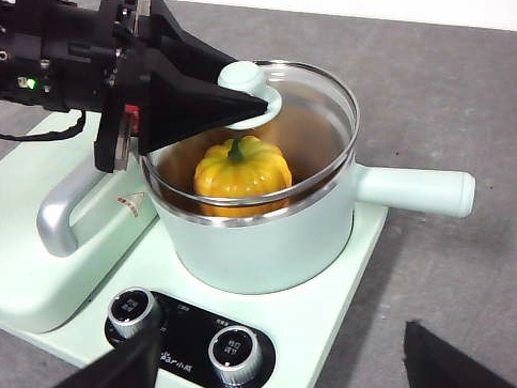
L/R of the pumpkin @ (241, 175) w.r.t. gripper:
left
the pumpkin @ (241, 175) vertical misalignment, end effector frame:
down by 2.9 cm
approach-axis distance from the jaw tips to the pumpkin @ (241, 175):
26.2 cm
